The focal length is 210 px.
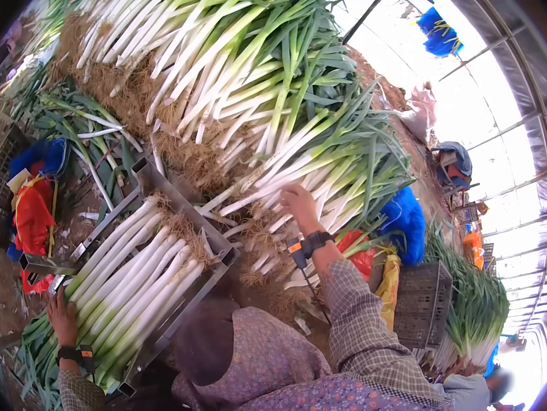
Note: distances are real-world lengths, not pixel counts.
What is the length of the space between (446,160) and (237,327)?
221.5 cm

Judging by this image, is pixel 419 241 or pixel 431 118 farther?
pixel 431 118

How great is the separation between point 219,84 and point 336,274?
1.751ft

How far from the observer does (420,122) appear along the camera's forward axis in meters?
1.590

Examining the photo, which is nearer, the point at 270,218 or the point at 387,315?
the point at 270,218

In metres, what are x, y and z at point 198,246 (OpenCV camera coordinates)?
(-0.180, 0.097, 0.472)

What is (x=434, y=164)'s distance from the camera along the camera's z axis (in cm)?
186.9

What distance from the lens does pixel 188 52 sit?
0.405 metres

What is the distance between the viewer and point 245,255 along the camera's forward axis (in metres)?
0.687

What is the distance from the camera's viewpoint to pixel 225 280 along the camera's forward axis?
654mm

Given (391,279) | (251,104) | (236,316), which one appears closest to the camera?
(236,316)

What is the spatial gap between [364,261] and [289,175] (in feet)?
1.912

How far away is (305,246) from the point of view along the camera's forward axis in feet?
1.448

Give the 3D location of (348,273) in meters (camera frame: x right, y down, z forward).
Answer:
(0.140, 0.125, 0.358)

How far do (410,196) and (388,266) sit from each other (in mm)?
458

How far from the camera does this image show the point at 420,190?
4.925ft

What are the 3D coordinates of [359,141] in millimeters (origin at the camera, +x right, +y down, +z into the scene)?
(318, -240, 713)

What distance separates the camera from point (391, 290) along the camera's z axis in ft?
2.664

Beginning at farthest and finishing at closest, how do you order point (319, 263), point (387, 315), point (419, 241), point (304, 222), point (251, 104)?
point (419, 241)
point (387, 315)
point (251, 104)
point (304, 222)
point (319, 263)

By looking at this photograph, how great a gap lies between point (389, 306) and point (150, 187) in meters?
1.053

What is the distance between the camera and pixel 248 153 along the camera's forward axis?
65.9cm

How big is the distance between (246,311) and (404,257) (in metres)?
1.060

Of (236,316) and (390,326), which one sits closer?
(236,316)
